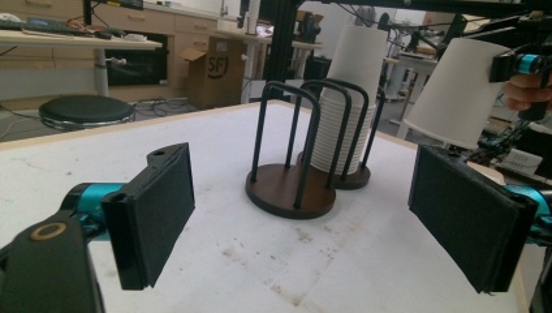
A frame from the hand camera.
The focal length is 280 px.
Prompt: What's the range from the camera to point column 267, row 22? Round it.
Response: It's roughly 101 inches from the lens.

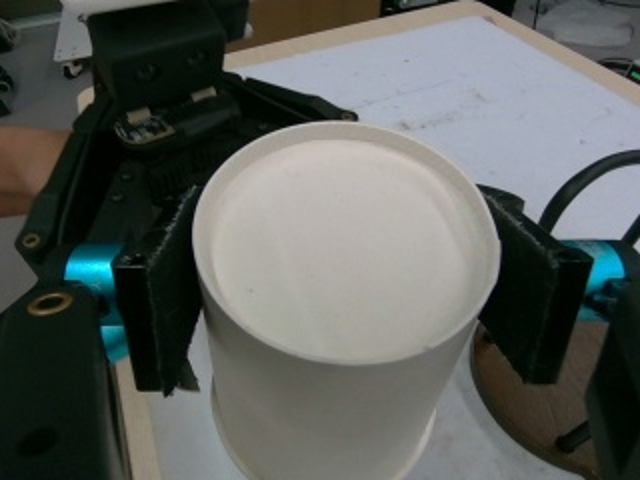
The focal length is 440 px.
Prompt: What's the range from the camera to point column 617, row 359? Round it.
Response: It's roughly 3 inches from the lens.

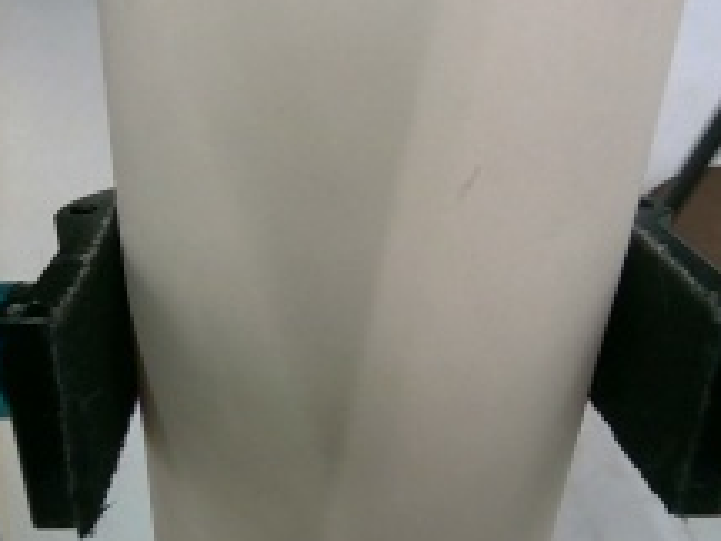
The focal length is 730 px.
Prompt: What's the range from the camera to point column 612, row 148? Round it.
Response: It's roughly 3 inches from the lens.

